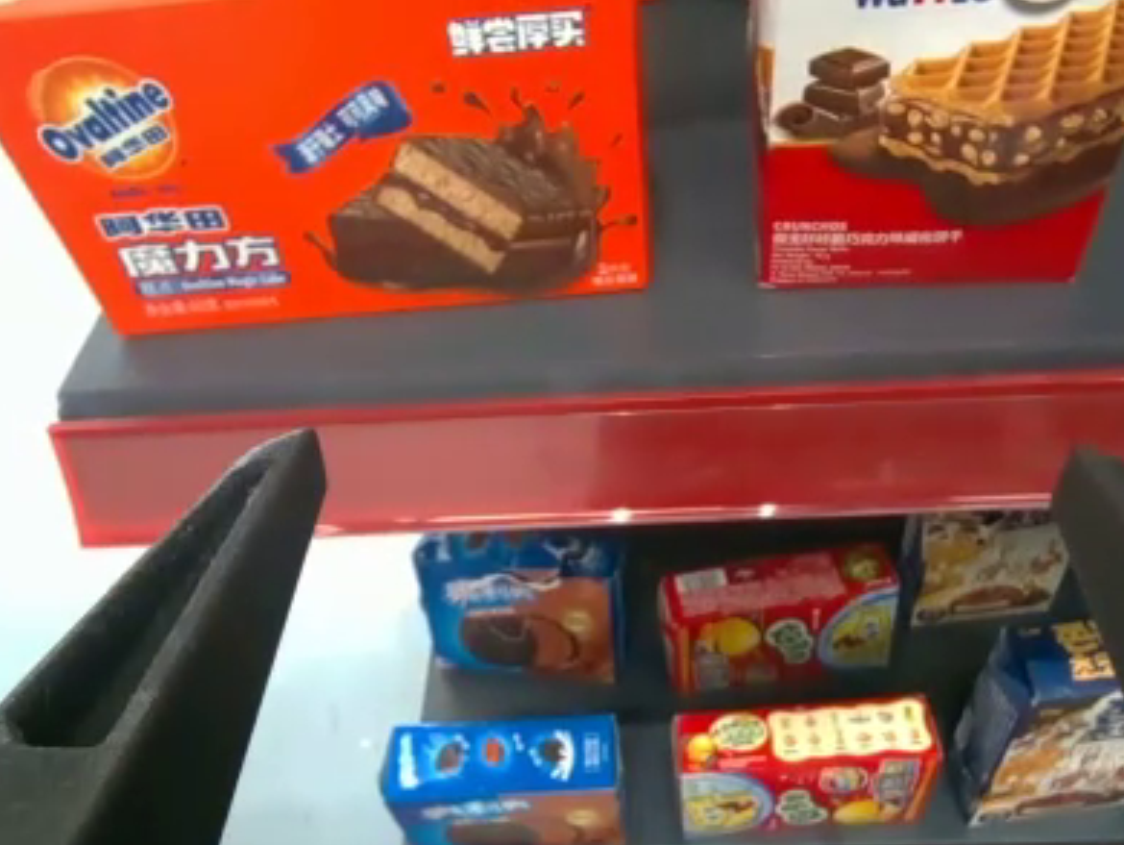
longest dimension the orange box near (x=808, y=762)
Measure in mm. 140mm
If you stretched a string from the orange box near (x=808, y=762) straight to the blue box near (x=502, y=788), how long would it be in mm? 163mm
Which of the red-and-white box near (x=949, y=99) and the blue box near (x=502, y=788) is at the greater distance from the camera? The blue box
